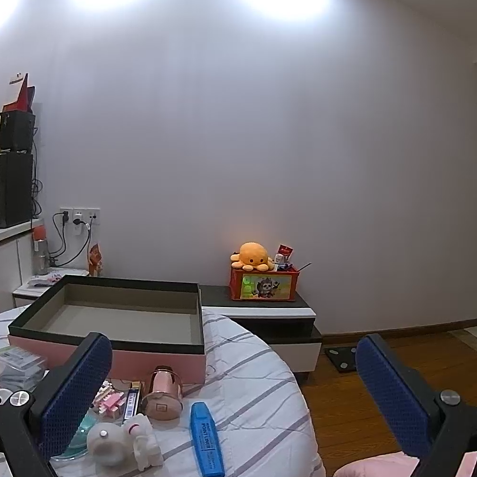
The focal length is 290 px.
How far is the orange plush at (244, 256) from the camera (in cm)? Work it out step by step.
Actual size ≈ 19.1 cm
Endpoints: (231, 256), (269, 256)
Size in pixels = 269 - 231 = 38 px
Depth = focal length × actual size / size in pixels = 290 × 19.1 / 38 = 145.8 cm
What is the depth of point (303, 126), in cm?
147.8
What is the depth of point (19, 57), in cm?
112.6
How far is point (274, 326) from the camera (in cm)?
132.7
